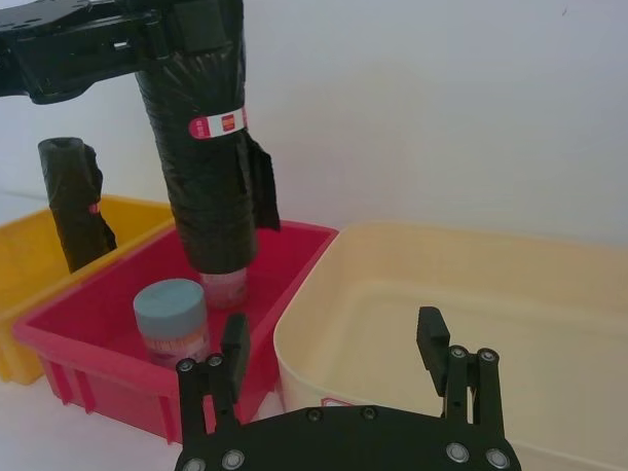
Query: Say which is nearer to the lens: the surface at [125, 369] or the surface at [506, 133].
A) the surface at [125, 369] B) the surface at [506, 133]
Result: A)
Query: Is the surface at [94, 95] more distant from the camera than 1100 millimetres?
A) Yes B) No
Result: B)
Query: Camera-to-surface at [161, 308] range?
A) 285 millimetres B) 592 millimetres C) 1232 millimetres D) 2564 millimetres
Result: A)
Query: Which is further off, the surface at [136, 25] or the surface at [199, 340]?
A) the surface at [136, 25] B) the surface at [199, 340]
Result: B)
